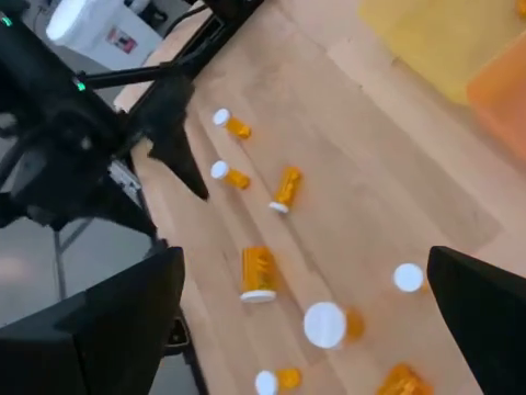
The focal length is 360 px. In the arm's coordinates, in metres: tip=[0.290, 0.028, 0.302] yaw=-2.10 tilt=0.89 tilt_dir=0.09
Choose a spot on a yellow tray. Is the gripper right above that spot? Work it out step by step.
Yellow tray: at (446, 34)
Where the gripper would land: (464, 301)
Offset right in the image ≈ 0.029 m (measured in the arm's xy plane; from this camera angle, the point appears left of the landing spot)
Offset up in the image ≈ 0.316 m
Image right, in the arm's axes = (cos(yaw), sin(yaw)) = (cos(-2.10), sin(-2.10)) = (-0.505, -0.863)
Image up, in the arm's axes = (-sin(yaw), cos(yaw)) = (0.863, -0.505)
Move = offset right × image right + offset up × image up = 0.029 × (-0.505, -0.863) + 0.316 × (0.863, -0.505) = (0.258, -0.185) m
Goal = tip + move = (0.290, 0.028) + (0.258, -0.185) = (0.548, -0.157) m
Distance to move = √(0.258² + (-0.185)²) = 0.317 m
Lined up (within 0.02 m)? 0.317 ≥ 0.02, so no
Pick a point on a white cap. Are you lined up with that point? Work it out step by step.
White cap: at (324, 318)
Where the gripper would land: (464, 301)
Offset right in the image ≈ -0.120 m
Offset up in the image ≈ -0.017 m
Image right, in the arm's axes = (cos(yaw), sin(yaw)) = (cos(-2.10), sin(-2.10)) = (-0.505, -0.863)
Image up, in the arm's axes = (-sin(yaw), cos(yaw)) = (0.863, -0.505)
Move = offset right × image right + offset up × image up = -0.120 × (-0.505, -0.863) + (-0.017) × (0.863, -0.505) = (0.046, 0.112) m
Goal = tip + move = (0.290, 0.028) + (0.046, 0.112) = (0.336, 0.140) m
Distance to move = √(0.046² + 0.112²) = 0.121 m
Lined up (within 0.02 m)? 0.121 ≥ 0.02, so no
